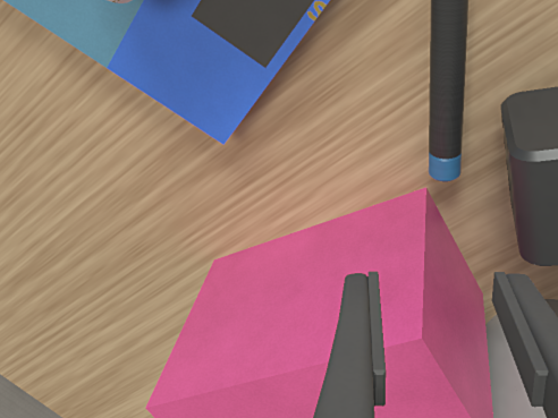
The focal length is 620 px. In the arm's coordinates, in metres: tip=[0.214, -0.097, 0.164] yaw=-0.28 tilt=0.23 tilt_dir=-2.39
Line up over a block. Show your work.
Block: pixel (292, 316)
Going straight down, the gripper lands at: (436, 34)
Gap right in the picture ≈ -0.043 m
Gap up in the picture ≈ -0.088 m
Picture right, in the arm's axes = (cos(yaw), sin(yaw)) = (cos(-0.28), sin(-0.28)) = (0.961, -0.276)
Picture up, in the arm's axes = (-sin(yaw), cos(yaw)) = (0.276, 0.961)
Move = gap right × picture right + gap up × picture up = -0.043 × (0.961, -0.276) + (-0.088) × (0.276, 0.961) = (-0.066, -0.073) m
New position = tip + move = (0.214, -0.097) + (-0.066, -0.073) = (0.148, -0.170) m
Distance to move = √((-0.066)² + (-0.073)²) = 0.098 m
Lined up before the move (within 0.02 m)? 0.098 ≥ 0.02, so no
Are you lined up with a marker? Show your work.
Marker: pixel (448, 42)
Going straight down, the gripper lands at: (436, 34)
Gap right in the picture ≈ 0.004 m
Gap up in the picture ≈ -0.002 m
Picture right, in the arm's axes = (cos(yaw), sin(yaw)) = (cos(-0.28), sin(-0.28)) = (0.961, -0.276)
Picture up, in the arm's axes = (-sin(yaw), cos(yaw)) = (0.276, 0.961)
Move = gap right × picture right + gap up × picture up = 0.004 × (0.961, -0.276) + (-0.002) × (0.276, 0.961) = (0.003, -0.003) m
New position = tip + move = (0.214, -0.097) + (0.003, -0.003) = (0.217, -0.100) m
Distance to move = √(0.003² + (-0.003)²) = 0.004 m
Lined up (within 0.02 m)? 0.004 < 0.02, so yes
